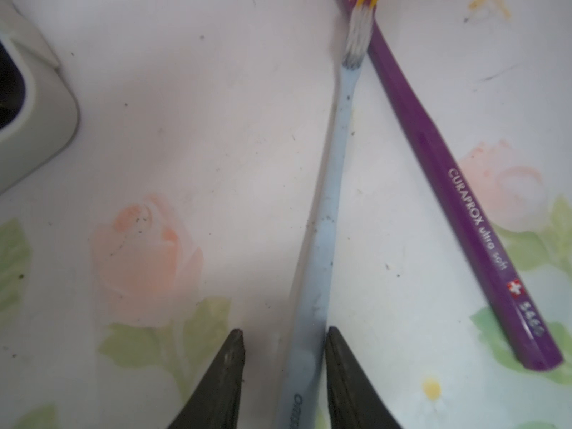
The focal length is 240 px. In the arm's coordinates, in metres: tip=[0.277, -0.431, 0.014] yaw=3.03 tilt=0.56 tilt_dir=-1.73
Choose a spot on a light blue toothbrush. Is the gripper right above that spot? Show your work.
Light blue toothbrush: pixel (295, 416)
Spot straight below the gripper: (286, 339)
Offset right in the image ≈ 0.003 m
Offset up in the image ≈ -0.027 m
Image right, in the arm's axes = (cos(yaw), sin(yaw)) = (cos(3.03), sin(3.03)) = (-0.994, 0.111)
Image up, in the arm's axes = (-sin(yaw), cos(yaw)) = (-0.111, -0.994)
Move = offset right · image right + offset up · image up = 0.003 · (-0.994, 0.111) + (-0.027) · (-0.111, -0.994) = (0.000, 0.027) m
New position = tip + move = (0.277, -0.431) + (0.000, 0.027) = (0.277, -0.404) m
Distance to move = √(0.000² + 0.027²) = 0.027 m
Lined up (within 0.02 m)? 0.027 ≥ 0.02, so no
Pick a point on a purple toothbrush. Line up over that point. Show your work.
Purple toothbrush: pixel (524, 326)
Spot straight below the gripper: (286, 339)
Offset right in the image ≈ 0.093 m
Offset up in the image ≈ 0.006 m
Image right, in the arm's axes = (cos(yaw), sin(yaw)) = (cos(3.03), sin(3.03)) = (-0.994, 0.111)
Image up, in the arm's axes = (-sin(yaw), cos(yaw)) = (-0.111, -0.994)
Move = offset right · image right + offset up · image up = 0.093 · (-0.994, 0.111) + 0.006 · (-0.111, -0.994) = (-0.093, 0.004) m
New position = tip + move = (0.277, -0.431) + (-0.093, 0.004) = (0.184, -0.427) m
Distance to move = √((-0.093)² + 0.004²) = 0.093 m
Lined up before moving (within 0.02 m)? 0.093 ≥ 0.02, so no
